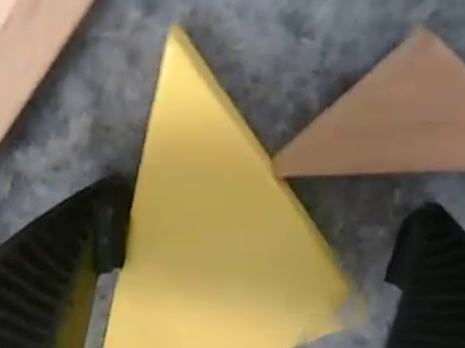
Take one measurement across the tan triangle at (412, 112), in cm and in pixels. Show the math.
Physical size ~ 2.3 cm
Endpoints: (410, 36), (414, 172)
Size in pixels = sqrt((414 - 410)**2 + (172 - 36)**2) = 136 px
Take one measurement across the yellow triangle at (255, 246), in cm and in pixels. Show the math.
Physical size ~ 4.0 cm
Endpoints: (131, 221), (335, 263)
Size in pixels = sqrt((335 - 131)**2 + (263 - 221)**2) = 208 px
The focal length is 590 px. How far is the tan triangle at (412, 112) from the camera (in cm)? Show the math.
Distance = focal length * physical size / size in pixels = 590 * 2.3 / 136 = 10.0 cm
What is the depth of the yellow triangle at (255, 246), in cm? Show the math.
Distance = focal length * physical size / size in pixels = 590 * 4.0 / 208 = 11.3 cm
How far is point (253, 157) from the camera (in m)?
0.103
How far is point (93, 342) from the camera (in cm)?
13.2
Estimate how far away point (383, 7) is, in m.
0.100
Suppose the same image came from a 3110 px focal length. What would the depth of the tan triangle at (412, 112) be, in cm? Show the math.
Distance = focal length * physical size / size in pixels = 3110 * 2.3 / 136 = 52.6 cm
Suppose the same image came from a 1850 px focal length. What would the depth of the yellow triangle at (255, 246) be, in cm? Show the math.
Distance = focal length * physical size / size in pixels = 1850 * 4.0 / 208 = 35.6 cm
